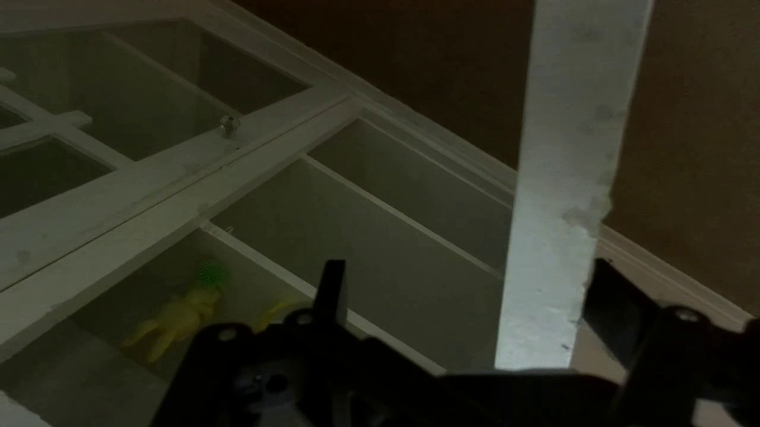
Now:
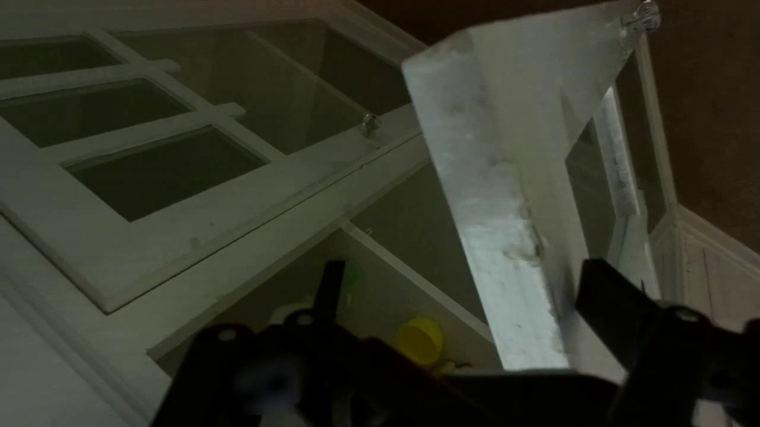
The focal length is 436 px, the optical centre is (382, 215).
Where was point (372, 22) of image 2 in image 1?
[245, 20]
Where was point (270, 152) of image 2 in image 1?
[117, 159]
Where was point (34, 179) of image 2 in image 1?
out of view
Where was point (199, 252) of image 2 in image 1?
[29, 265]
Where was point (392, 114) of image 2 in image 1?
[257, 113]
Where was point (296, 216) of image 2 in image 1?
[145, 220]
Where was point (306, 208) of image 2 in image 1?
[157, 212]
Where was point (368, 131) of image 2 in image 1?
[228, 133]
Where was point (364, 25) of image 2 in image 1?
[236, 24]
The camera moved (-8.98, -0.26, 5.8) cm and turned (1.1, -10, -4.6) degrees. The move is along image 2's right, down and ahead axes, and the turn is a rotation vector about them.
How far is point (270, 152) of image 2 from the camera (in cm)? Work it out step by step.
Same point in image 1: (117, 159)
Lens distortion: small
With the camera's turn undone = (117, 159) rotated by (-1.1, 10, 4.6) degrees = (217, 155)
Disparity in x = 217 − 270 = -53 px
Pixels from centre = 217 − 382 = -165 px
Depth = (focal length × move right − pixels from centre × move ahead) ÷ disparity = (436 × (-8.98) − (-165) × 5.8) ÷ (-53) = (-3915.28 − (-957)) ÷ (-53) = -2958.28 ÷ (-53) = 55.8 cm
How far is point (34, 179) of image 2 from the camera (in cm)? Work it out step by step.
Same point in image 1: out of view, so can't triangulate
Depth by eye ≈ 40.1 cm
